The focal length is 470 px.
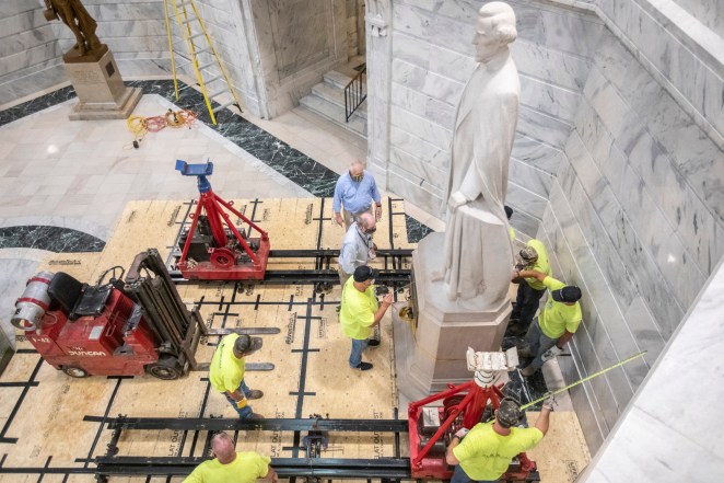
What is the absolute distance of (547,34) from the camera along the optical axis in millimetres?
5105

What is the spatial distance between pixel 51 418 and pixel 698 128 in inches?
270

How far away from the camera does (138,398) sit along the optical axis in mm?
5438

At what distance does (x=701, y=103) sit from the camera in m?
3.33

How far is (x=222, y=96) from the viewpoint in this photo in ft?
36.3

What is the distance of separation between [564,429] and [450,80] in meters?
4.47

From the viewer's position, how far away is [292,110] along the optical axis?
1074cm

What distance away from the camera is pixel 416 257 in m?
5.00

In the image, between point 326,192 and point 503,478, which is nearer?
point 503,478

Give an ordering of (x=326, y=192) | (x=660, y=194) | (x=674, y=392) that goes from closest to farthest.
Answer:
(x=674, y=392) → (x=660, y=194) → (x=326, y=192)

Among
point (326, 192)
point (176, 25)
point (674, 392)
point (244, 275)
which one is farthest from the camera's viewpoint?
point (176, 25)

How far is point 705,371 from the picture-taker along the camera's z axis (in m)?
1.97

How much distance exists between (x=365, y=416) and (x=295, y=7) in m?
8.13

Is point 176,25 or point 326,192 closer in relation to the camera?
point 326,192

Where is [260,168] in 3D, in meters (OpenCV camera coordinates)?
(-1.99, -1.44, 9.22)

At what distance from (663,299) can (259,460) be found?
139 inches

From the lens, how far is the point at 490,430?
3643mm

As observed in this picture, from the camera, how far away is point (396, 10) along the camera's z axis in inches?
247

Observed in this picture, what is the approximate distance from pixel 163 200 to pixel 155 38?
19.1 feet

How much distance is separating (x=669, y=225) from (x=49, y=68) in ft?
43.8

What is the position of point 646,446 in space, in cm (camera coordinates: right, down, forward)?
(112, 80, 183)

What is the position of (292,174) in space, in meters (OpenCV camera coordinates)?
(-1.35, -1.29, 9.05)

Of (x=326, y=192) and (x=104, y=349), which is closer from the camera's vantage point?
(x=104, y=349)
